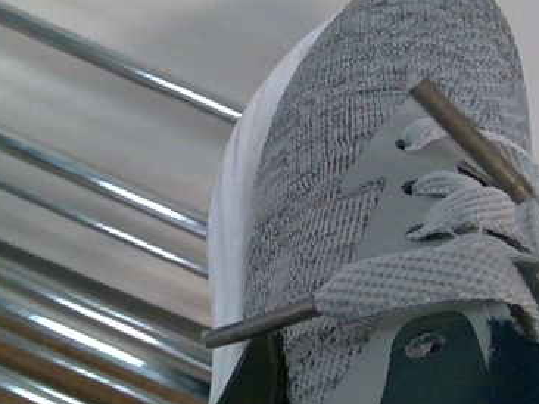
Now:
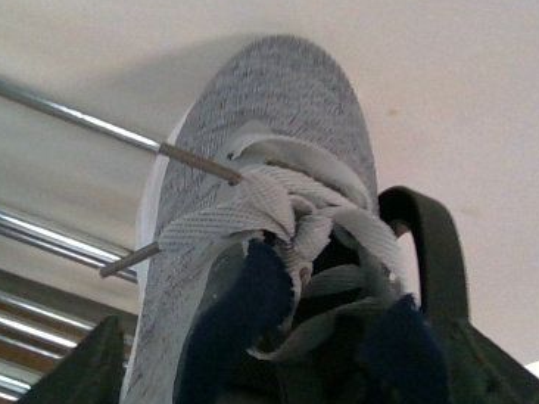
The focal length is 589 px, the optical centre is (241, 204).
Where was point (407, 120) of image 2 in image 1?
out of view
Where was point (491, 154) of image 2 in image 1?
out of view
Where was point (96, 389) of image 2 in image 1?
on the gripper
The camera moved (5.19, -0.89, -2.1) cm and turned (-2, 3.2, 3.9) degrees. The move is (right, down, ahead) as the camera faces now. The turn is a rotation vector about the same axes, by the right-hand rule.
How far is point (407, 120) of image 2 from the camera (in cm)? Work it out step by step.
In image 1: out of view, so can't triangulate
Depth: about 28.4 cm
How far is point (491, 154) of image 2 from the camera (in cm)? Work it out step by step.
In image 1: out of view, so can't triangulate
Depth: about 29.3 cm
